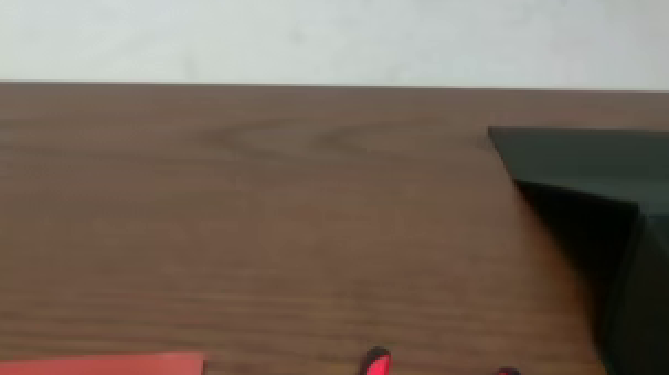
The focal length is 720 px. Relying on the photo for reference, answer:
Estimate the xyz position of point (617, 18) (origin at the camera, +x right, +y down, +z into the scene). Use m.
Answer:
(0.252, -0.151, 0.653)

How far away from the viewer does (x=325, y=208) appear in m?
0.461

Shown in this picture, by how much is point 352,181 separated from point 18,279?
0.722ft

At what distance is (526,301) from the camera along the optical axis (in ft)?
1.280

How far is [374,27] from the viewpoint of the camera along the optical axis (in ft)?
2.117

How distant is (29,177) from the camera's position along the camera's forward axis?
0.478 m

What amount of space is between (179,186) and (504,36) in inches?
13.41

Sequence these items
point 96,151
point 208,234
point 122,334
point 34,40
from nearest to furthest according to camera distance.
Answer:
1. point 122,334
2. point 208,234
3. point 96,151
4. point 34,40

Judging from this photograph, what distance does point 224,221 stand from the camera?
443mm

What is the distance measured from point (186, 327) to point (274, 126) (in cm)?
23.9

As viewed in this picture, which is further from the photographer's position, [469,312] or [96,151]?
[96,151]

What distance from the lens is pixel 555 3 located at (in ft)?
2.114

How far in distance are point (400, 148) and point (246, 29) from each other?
0.651 feet

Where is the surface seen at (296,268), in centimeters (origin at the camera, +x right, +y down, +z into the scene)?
(-2.2, 4.5, 40.4)

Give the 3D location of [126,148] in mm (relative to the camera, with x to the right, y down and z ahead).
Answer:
(-153, -28, 520)

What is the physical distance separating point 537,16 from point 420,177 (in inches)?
9.44

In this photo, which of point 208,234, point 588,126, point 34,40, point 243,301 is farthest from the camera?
point 34,40

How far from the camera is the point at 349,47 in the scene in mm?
651

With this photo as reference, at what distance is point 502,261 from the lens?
1.381 ft

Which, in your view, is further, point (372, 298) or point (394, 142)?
point (394, 142)

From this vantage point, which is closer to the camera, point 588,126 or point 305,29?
point 588,126

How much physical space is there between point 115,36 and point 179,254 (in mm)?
302

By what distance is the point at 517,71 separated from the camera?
669mm
